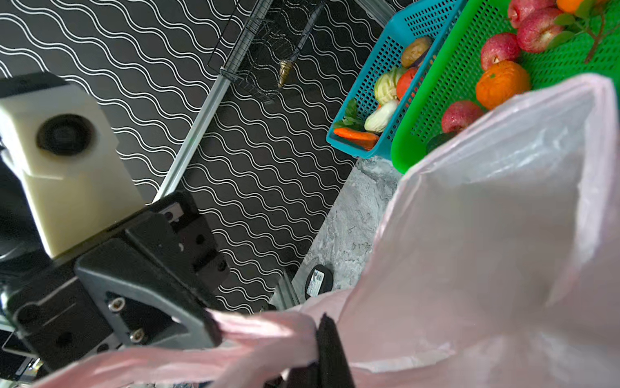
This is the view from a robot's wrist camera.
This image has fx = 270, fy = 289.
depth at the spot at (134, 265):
0.138 metres
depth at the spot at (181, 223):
0.198 metres
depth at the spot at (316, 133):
0.763 metres
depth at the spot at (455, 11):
0.452 metres
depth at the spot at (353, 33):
0.726 metres
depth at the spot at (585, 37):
0.338 metres
